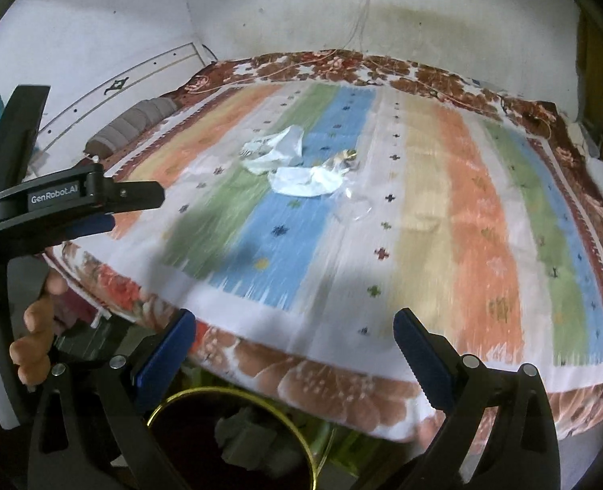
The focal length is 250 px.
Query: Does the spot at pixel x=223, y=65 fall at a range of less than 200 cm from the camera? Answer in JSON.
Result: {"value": true}
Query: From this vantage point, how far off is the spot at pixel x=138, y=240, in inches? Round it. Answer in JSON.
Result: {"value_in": 14}
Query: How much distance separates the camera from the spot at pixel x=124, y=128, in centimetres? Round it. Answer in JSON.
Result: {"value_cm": 65}
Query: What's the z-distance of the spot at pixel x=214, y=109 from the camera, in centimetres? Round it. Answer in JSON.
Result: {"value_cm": 72}
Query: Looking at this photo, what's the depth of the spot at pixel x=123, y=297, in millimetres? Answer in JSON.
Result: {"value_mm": 313}
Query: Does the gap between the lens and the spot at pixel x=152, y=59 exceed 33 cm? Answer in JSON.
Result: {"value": true}
